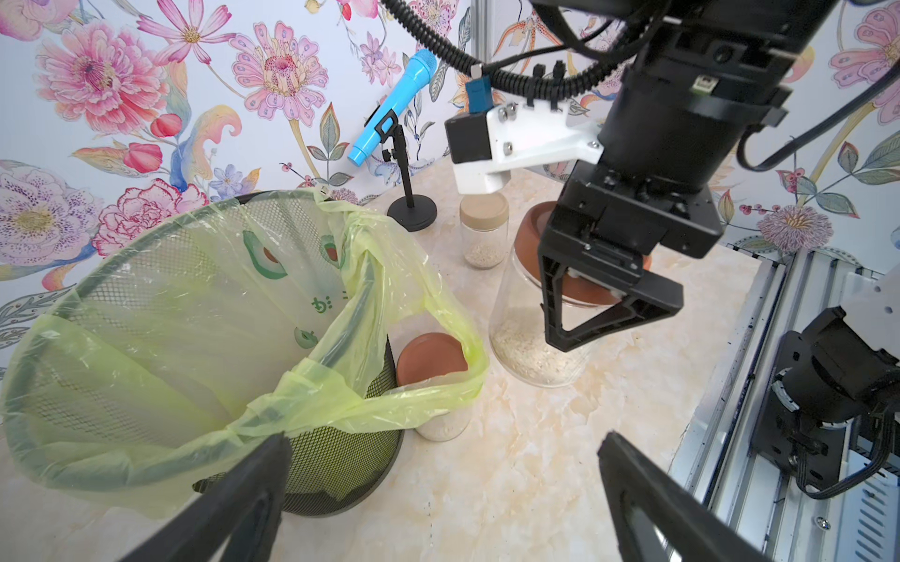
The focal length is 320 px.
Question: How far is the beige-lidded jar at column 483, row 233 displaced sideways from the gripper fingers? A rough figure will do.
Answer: 6 cm to the right.

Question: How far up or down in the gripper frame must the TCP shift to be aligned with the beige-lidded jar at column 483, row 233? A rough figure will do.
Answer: 9 cm down.

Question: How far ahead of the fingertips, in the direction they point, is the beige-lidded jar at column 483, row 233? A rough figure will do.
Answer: 43 cm.

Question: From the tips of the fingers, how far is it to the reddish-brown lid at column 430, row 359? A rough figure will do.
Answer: 26 cm.

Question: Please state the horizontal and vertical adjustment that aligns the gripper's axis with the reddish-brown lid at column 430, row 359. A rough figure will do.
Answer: 2 cm to the left, 15 cm down.

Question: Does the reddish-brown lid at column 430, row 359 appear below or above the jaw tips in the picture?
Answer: Above.

